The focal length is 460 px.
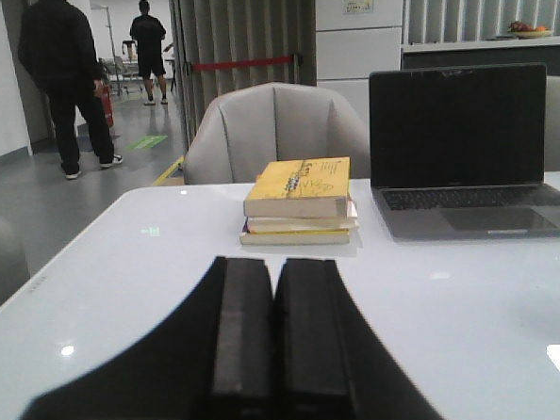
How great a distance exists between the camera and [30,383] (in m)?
0.41

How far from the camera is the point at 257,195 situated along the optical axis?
0.66 metres

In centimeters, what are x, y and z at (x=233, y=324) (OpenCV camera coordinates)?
(-0.9, 2.2, 8.9)

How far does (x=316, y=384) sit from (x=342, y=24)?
130.82 inches

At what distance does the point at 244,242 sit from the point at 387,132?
34.3 centimetres

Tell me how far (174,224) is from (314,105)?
0.58 meters

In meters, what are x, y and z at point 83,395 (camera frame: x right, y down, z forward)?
(-0.028, 0.026, 0.067)

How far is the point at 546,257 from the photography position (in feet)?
1.91

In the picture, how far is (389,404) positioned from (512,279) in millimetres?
530

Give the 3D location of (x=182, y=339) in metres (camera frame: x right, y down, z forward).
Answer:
(-0.017, 0.023, 0.083)

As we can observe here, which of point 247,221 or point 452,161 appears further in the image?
point 452,161

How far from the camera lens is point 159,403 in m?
0.07

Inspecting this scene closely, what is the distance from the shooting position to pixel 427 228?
659 mm

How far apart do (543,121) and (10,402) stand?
2.797 feet

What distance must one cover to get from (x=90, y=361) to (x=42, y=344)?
0.07 meters

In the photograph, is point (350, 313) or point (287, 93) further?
point (287, 93)

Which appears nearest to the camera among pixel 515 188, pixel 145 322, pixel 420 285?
pixel 145 322

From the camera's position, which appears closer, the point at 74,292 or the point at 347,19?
the point at 74,292

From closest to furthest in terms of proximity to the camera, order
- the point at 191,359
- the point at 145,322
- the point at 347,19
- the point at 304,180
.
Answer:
1. the point at 191,359
2. the point at 145,322
3. the point at 304,180
4. the point at 347,19

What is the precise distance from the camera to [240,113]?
3.807ft

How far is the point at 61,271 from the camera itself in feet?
1.99

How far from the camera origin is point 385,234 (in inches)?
26.46

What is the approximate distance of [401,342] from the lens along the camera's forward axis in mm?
440
